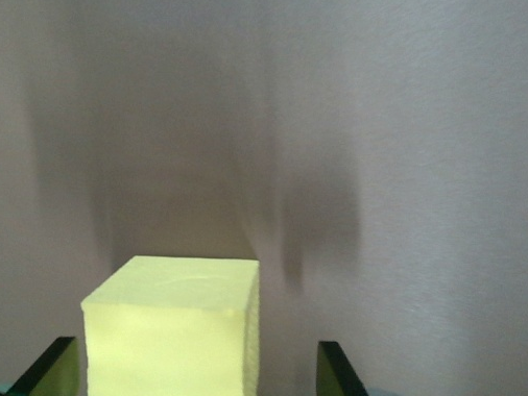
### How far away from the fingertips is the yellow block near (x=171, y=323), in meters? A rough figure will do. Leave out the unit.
0.03

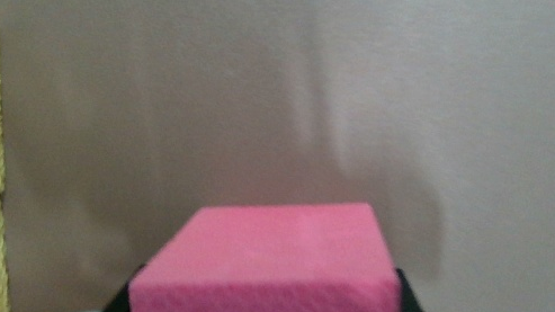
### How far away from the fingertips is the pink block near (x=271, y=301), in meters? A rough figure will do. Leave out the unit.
0.07

